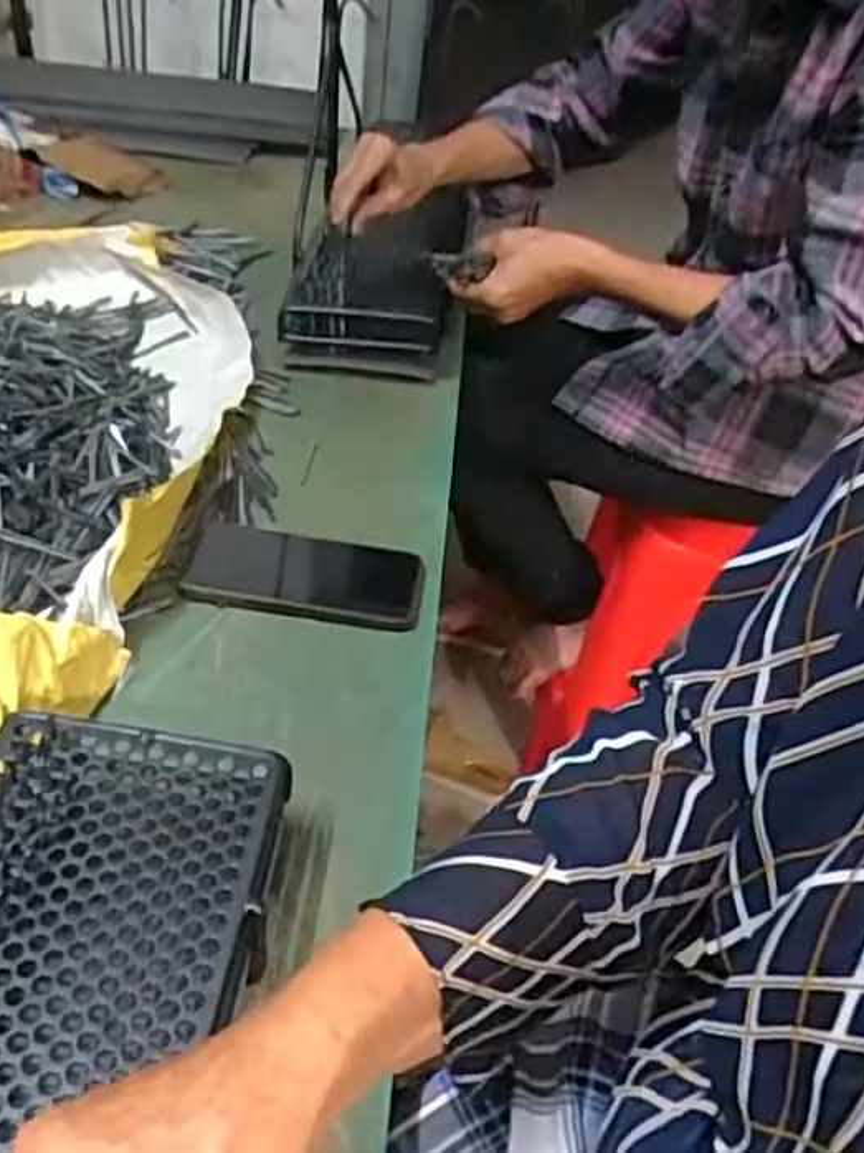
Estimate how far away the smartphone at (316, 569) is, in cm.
66.9
